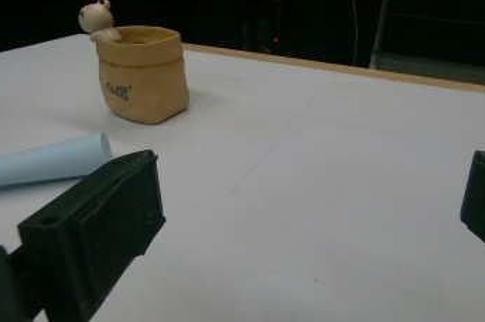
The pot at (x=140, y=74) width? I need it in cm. 7.8 cm
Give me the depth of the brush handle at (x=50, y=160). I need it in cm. 21.4 cm
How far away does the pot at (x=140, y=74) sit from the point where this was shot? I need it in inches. 10.7 in
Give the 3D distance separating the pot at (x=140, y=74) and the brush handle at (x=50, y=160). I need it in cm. 10.1 cm
